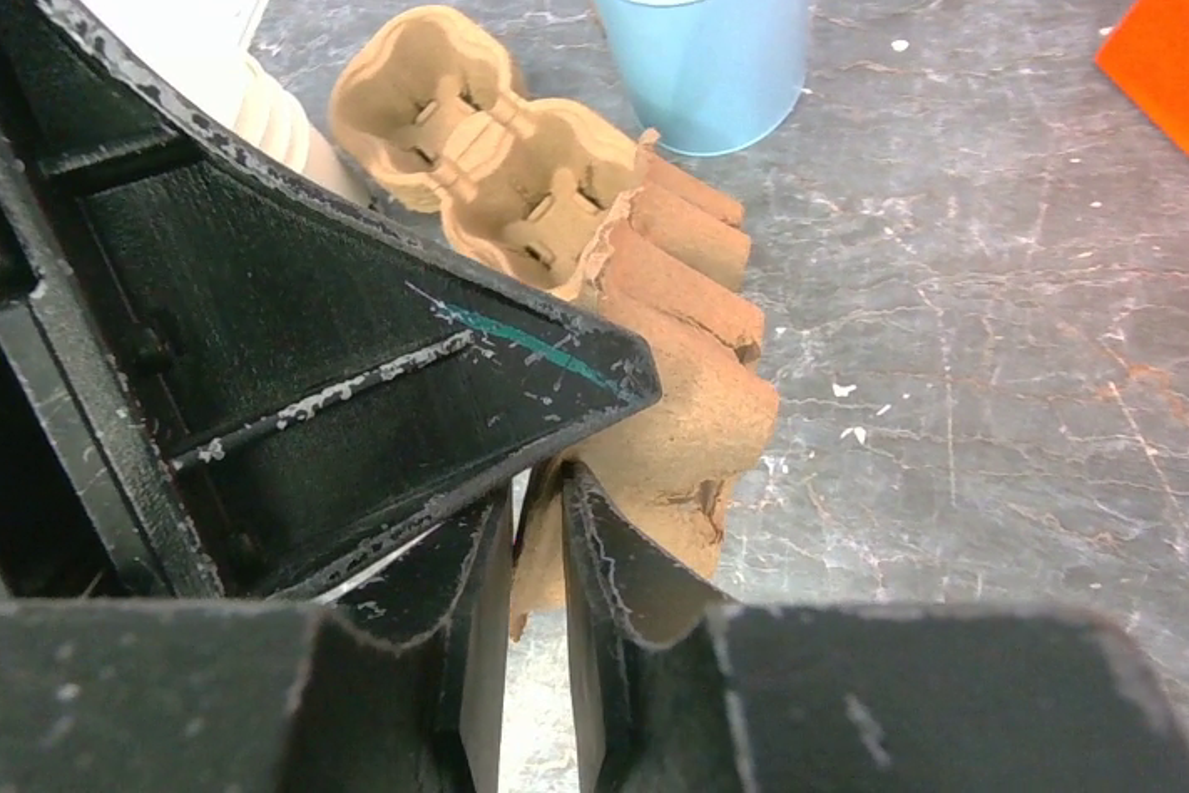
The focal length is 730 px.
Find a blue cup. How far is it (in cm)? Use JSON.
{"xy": [706, 44], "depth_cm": 33.7}
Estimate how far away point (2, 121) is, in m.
0.078
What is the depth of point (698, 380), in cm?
14.5
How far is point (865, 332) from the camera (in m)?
0.387
